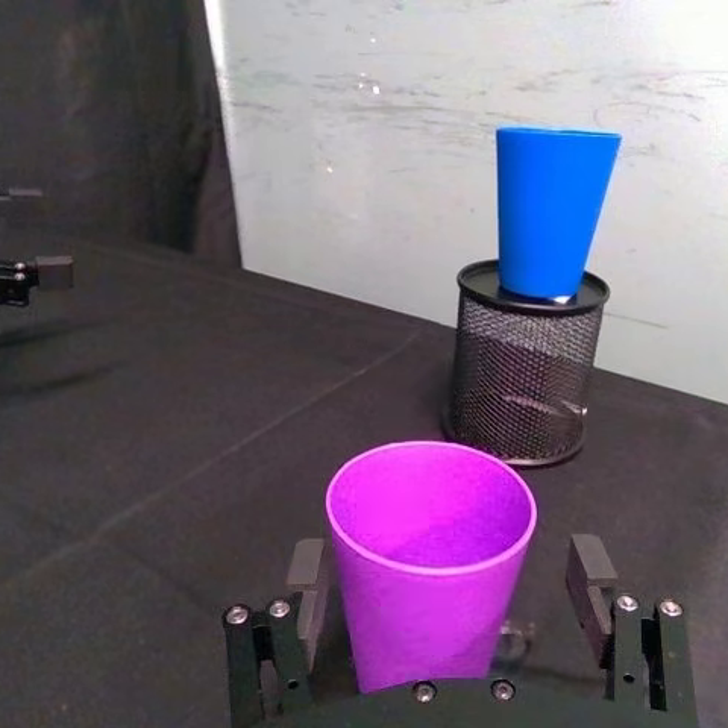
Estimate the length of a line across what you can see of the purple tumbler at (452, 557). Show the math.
Actual size ≈ 5.5 cm
Opposite edges: (338, 573), (526, 548)
Size in pixels = √((526 - 338)² + (573 - 548)²) = 190 px
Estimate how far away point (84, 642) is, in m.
0.223
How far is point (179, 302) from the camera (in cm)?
56.0
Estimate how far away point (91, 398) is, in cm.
39.2
